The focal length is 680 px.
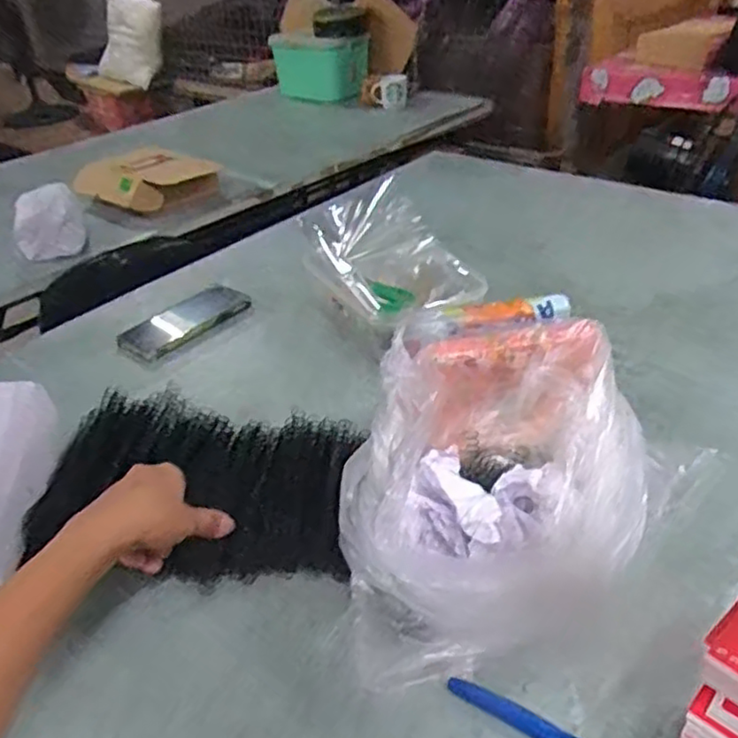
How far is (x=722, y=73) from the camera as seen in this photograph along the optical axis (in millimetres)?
1885

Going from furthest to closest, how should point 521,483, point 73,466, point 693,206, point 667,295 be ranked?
point 693,206, point 667,295, point 73,466, point 521,483

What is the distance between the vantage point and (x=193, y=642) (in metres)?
0.51

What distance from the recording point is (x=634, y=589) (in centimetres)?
49.9

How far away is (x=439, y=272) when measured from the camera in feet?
2.93

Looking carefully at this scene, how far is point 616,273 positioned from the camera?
974mm

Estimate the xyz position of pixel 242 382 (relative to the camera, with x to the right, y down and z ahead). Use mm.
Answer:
(-154, 17, 821)

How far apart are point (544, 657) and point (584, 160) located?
2.00 meters

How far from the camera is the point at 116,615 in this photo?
0.55 m

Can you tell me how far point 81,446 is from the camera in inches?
24.78

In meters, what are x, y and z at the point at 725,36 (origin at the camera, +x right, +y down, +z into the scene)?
(1.027, -0.958, 1.946)

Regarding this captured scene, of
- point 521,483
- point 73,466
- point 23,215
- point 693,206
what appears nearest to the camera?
point 521,483

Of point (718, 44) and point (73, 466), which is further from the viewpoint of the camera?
point (718, 44)

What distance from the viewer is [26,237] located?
5.231 feet

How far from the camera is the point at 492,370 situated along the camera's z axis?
602 millimetres

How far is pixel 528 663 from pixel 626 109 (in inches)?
79.04

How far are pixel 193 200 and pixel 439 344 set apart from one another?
128.1 centimetres

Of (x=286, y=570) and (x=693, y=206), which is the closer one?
(x=286, y=570)

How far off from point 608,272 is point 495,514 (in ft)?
1.97

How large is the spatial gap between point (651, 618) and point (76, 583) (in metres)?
0.39

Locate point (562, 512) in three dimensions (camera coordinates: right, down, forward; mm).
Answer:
(138, 103, 482)

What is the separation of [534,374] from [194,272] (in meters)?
0.68

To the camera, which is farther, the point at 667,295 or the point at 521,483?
the point at 667,295
